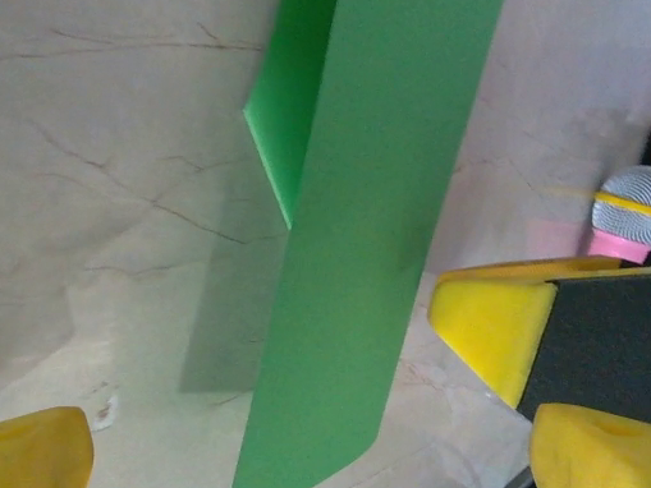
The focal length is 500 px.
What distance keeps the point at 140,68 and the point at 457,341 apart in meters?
0.11

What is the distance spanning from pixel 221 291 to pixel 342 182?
4.5 cm

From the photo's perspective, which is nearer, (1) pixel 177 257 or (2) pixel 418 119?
(1) pixel 177 257

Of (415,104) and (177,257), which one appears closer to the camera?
(177,257)

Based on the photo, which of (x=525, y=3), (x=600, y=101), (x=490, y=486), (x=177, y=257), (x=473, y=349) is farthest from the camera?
(x=490, y=486)

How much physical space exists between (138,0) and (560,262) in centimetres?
15.7

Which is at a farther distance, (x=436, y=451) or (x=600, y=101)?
(x=600, y=101)

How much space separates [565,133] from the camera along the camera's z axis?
294 millimetres

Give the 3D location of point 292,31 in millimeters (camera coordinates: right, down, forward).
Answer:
(-9, -56, 131)

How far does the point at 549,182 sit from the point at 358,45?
20.5 centimetres

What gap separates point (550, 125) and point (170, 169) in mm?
227

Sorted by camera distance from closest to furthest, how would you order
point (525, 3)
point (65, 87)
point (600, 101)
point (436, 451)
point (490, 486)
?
1. point (65, 87)
2. point (525, 3)
3. point (436, 451)
4. point (600, 101)
5. point (490, 486)

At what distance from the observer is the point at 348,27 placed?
0.13 meters

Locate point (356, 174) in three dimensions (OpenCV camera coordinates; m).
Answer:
(0.009, -0.020, 0.144)

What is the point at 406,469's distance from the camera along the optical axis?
25.8 cm

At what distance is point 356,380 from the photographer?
0.18 meters

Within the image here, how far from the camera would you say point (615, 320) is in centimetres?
12.8

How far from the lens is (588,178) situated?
347 mm

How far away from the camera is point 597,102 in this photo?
319 millimetres

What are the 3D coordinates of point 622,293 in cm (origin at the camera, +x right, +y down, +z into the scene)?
(7.4, 1.2, 12.7)

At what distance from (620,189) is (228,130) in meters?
0.31

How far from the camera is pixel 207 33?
0.373ft

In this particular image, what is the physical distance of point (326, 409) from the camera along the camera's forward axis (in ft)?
0.57
